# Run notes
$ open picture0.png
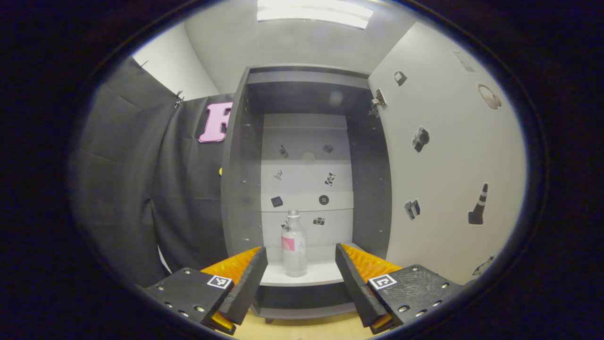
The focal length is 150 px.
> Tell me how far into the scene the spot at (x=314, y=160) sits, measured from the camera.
24.1 in
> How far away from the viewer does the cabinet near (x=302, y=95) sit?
18.3 in
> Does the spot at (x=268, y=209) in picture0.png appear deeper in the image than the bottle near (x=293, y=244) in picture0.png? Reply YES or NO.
YES
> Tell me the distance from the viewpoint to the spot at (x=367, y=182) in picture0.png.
18.1 in
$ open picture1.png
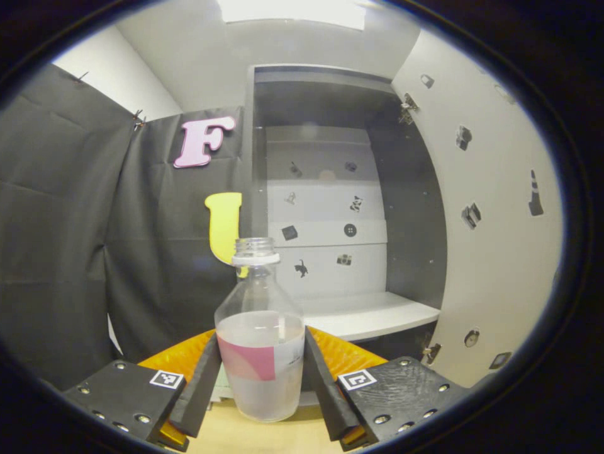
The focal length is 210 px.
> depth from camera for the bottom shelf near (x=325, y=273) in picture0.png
12.2 in
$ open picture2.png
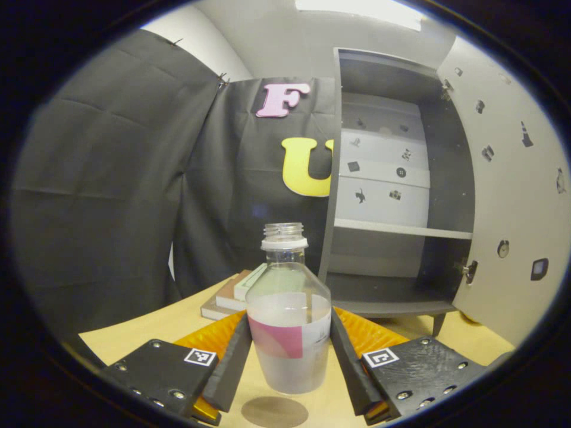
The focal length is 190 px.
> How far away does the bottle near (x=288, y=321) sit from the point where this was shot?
3.9 in
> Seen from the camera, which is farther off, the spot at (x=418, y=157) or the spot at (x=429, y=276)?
The spot at (x=418, y=157)
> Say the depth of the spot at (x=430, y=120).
19.4 in
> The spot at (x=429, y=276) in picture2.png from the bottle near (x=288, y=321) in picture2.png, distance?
24.3 in
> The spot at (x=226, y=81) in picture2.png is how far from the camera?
42.0 in
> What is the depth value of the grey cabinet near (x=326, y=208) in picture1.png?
24.0 in
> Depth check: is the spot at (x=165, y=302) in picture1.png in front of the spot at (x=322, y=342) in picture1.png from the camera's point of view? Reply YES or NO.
NO
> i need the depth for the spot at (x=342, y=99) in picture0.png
19.2 in
